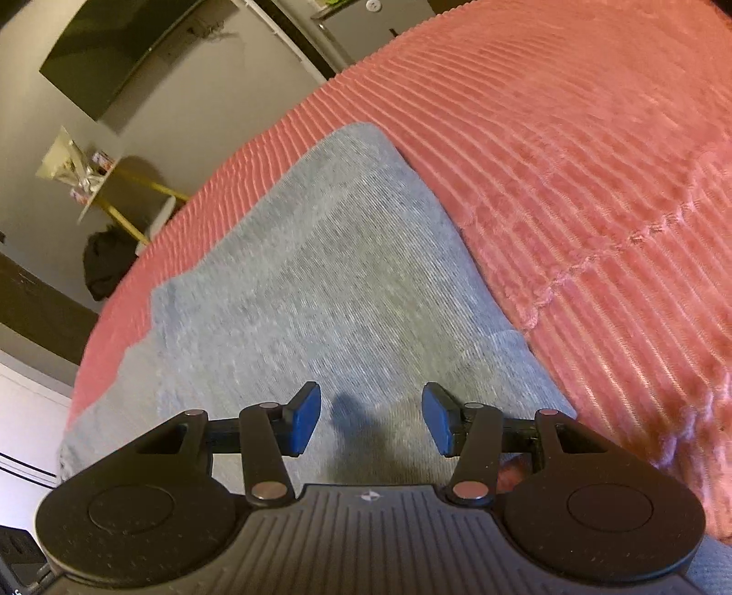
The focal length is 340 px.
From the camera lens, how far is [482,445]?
0.074m

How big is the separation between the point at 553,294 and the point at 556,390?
0.047m

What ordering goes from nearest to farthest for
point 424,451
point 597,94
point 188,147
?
point 424,451 → point 597,94 → point 188,147

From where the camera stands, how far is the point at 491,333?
0.145 metres

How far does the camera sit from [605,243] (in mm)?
137

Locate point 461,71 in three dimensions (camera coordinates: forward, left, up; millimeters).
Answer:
(268, -92, 233)

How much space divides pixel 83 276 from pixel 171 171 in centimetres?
114.8

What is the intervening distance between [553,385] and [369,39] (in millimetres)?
1419

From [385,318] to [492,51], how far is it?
0.311m

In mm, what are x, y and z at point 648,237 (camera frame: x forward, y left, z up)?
(122, -137, 35)

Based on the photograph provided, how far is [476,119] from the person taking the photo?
223 millimetres

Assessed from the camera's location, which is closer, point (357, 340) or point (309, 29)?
point (357, 340)

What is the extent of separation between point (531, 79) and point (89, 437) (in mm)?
726

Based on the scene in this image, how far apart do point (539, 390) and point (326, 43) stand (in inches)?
66.48

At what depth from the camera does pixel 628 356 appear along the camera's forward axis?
11.5 cm

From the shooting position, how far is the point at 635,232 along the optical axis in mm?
127

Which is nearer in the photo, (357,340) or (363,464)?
(363,464)

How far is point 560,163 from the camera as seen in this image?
16.7 centimetres

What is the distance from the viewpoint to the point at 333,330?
0.612 feet

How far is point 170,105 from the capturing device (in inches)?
54.08

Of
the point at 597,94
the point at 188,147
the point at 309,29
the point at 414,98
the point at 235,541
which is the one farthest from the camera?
the point at 188,147

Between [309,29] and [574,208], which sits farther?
[309,29]

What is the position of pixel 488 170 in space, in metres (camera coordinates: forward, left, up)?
(0.196, -0.076, 0.088)
